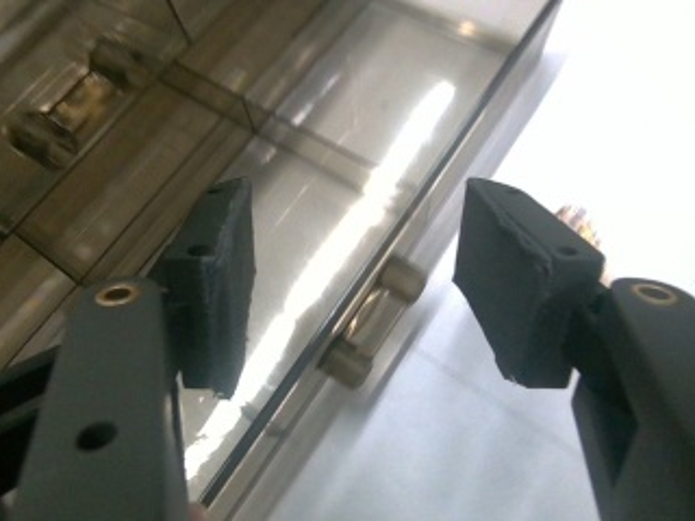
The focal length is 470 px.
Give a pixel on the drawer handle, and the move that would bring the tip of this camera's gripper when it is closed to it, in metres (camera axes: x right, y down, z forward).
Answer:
[368, 320], offset (0.005, 0.019, 0.008)

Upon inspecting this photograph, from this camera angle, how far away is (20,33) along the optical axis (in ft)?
0.300

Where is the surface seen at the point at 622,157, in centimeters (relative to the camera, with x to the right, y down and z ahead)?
(8.3, -3.1, 14.5)

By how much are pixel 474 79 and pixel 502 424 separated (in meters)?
0.112

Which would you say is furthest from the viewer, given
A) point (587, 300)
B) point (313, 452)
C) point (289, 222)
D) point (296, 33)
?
point (296, 33)

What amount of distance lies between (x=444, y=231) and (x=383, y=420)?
5.7 centimetres

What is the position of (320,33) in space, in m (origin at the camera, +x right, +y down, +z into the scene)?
(-0.010, -0.085, 0.175)

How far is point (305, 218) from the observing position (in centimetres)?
14.7

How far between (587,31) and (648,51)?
0.067 ft

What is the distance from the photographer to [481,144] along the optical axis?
152 mm

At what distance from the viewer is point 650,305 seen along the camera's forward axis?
0.222 ft

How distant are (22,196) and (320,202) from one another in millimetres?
80

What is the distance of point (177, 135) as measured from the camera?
140 millimetres

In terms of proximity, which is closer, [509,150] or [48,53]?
[48,53]

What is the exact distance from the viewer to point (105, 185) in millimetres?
127

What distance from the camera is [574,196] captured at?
14.2 cm

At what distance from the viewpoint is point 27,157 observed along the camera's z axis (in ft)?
0.343

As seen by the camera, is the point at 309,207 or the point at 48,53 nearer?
the point at 48,53
